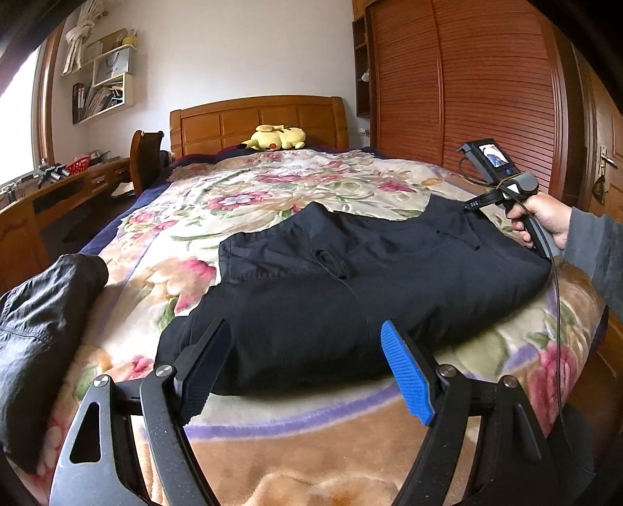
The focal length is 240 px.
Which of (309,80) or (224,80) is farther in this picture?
(309,80)

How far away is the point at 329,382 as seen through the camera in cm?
17.7

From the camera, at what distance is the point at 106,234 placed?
1.761 feet

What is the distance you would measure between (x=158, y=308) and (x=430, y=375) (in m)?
0.314

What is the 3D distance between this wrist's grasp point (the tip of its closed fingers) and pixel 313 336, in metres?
0.023

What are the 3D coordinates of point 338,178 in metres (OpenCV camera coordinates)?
(0.125, -0.331, 0.904)

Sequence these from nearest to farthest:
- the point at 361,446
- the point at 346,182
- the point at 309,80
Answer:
the point at 361,446 → the point at 346,182 → the point at 309,80

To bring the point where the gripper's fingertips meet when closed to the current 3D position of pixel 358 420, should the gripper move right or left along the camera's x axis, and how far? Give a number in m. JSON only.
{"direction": "right", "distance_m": 0.037}

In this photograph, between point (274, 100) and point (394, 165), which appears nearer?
point (394, 165)

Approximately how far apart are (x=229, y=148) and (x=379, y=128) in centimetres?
110.7

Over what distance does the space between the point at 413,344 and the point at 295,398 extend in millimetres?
116

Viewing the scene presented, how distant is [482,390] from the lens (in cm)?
5.8

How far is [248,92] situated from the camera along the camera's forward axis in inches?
61.35

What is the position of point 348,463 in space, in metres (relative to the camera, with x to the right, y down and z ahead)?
(0.027, 0.127, 0.111)

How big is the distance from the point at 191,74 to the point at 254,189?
1559 millimetres

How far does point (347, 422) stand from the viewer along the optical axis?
14.2cm

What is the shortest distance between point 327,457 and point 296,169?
3.963ft

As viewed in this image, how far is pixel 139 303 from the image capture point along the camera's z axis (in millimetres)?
279

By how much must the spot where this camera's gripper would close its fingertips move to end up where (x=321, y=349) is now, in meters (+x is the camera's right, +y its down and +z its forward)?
(0.010, 0.021, 0.016)

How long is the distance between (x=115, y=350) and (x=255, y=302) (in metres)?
0.203

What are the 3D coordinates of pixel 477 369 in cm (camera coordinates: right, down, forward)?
(15.4, 9.7, 16.2)

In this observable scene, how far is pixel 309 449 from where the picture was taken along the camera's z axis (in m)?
0.123

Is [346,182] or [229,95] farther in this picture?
[229,95]

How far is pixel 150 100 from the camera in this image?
1.316m

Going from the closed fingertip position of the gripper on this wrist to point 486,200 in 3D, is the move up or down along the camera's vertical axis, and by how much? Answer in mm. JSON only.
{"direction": "up", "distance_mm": 127}

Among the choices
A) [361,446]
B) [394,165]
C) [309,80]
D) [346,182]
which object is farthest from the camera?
[309,80]

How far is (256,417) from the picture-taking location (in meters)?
0.146
